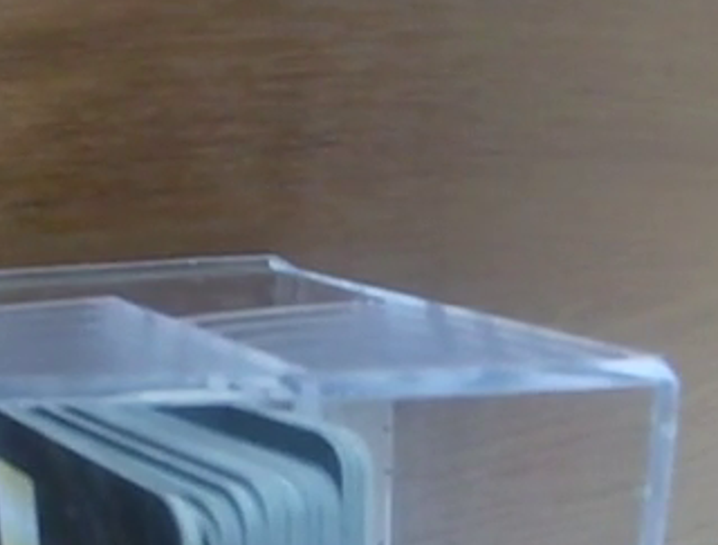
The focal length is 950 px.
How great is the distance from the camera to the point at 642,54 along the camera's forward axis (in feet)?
0.49

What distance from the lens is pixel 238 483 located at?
74 millimetres

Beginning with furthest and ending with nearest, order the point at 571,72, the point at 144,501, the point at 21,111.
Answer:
the point at 571,72
the point at 21,111
the point at 144,501

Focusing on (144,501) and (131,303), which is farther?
(131,303)

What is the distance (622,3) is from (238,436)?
10.2 cm

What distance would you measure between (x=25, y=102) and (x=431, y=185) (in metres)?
0.06

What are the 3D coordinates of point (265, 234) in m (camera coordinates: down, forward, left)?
(-0.005, 0.133, 0.013)

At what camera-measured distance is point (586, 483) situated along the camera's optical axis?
0.16 metres

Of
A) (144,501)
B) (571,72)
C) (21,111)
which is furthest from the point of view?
(571,72)

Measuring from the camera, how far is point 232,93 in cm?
12.9

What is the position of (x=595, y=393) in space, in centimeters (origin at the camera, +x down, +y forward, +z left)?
(2.0, 15.4, -4.0)

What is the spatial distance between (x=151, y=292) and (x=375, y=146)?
3.8 centimetres

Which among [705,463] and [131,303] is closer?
[131,303]

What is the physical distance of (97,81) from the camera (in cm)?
12.3

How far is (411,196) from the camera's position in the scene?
0.456ft

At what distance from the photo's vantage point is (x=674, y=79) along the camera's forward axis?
0.495 feet

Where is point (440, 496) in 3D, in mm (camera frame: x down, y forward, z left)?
(35, 147, -13)

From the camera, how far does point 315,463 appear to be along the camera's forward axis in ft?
0.26

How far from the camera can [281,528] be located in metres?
0.07

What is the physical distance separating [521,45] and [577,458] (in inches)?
2.68

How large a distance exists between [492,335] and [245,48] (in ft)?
0.19

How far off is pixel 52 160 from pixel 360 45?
4.6cm
